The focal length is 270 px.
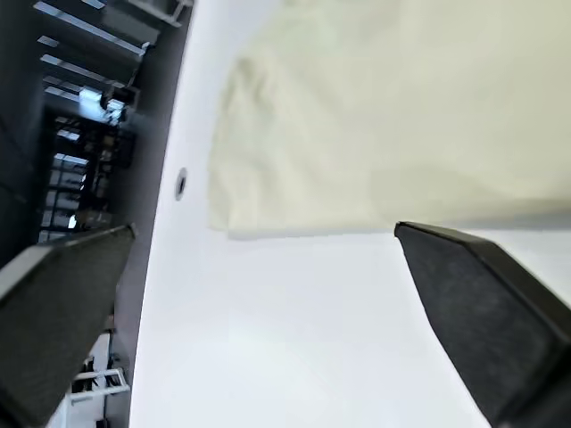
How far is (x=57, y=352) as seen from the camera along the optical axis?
0.07m

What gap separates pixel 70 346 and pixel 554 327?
109 mm

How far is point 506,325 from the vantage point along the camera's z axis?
5.8 cm

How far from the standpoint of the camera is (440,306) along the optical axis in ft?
0.25

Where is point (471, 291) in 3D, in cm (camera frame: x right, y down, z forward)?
(4.5, 1.6, 6.5)

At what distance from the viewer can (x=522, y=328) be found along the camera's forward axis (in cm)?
5.4

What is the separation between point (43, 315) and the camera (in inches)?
2.44

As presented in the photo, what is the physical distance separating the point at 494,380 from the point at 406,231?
4.7 centimetres

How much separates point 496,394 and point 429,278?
0.100ft

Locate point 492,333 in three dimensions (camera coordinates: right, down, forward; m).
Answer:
(0.047, 0.024, 0.061)

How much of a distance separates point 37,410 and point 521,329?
107mm

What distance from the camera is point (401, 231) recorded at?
0.317 ft

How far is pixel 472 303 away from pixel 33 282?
0.331 ft

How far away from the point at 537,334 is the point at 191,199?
47.2cm

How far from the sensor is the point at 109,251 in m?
0.09

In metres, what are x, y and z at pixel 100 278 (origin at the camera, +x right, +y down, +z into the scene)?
(-0.055, 0.016, 0.082)

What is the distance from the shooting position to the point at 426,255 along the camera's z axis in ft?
0.27

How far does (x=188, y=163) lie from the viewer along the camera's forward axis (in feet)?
1.64
